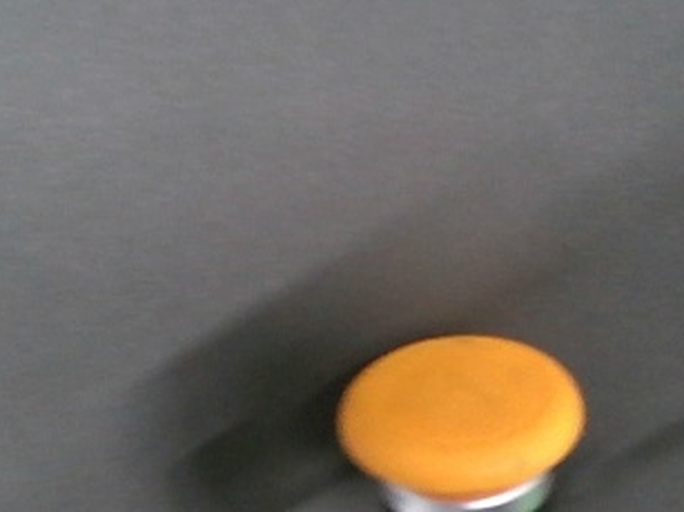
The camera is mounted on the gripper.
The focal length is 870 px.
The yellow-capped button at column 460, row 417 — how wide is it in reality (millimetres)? Around 40 millimetres.
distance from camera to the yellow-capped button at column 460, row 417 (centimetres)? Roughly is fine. Around 14 centimetres.
